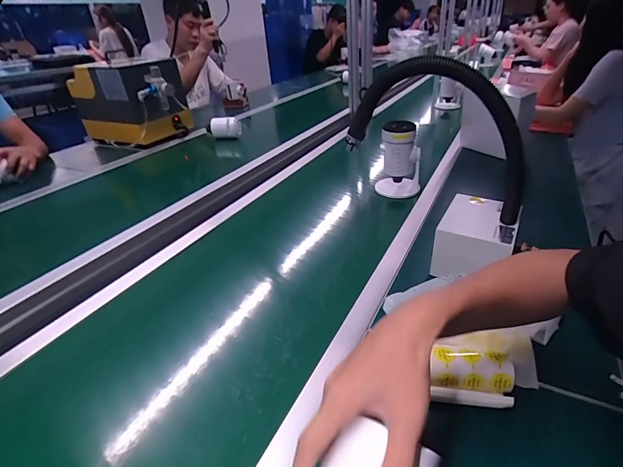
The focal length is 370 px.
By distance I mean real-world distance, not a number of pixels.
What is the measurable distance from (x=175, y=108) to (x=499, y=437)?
57.87 inches

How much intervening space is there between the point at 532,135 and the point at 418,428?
1.366 m

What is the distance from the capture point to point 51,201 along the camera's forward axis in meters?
1.406

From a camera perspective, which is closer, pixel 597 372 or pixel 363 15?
pixel 597 372

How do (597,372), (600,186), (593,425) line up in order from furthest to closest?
1. (600,186)
2. (597,372)
3. (593,425)

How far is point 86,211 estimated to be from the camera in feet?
4.792

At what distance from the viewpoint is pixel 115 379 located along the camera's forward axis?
4.261ft

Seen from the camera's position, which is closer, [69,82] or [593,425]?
[593,425]

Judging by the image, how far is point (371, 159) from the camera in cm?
210.1

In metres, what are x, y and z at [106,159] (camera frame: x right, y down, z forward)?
(-0.809, -0.295, 1.539)

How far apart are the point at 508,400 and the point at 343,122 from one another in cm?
150.4

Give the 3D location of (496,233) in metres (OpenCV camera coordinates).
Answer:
(0.310, 0.000, 0.582)

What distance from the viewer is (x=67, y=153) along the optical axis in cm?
155.5

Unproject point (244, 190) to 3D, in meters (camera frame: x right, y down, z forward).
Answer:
(-0.216, -0.143, 1.236)

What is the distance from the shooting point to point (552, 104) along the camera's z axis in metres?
1.370

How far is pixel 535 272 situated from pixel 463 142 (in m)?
0.998

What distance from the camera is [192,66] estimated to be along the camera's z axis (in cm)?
191.0

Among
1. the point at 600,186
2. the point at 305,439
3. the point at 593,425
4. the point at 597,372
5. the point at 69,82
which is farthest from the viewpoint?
the point at 69,82

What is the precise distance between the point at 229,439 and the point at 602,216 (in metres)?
1.593

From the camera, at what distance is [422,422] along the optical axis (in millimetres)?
252

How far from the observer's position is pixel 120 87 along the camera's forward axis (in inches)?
52.26

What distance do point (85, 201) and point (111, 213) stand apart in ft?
0.307

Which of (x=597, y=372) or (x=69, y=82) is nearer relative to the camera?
(x=597, y=372)
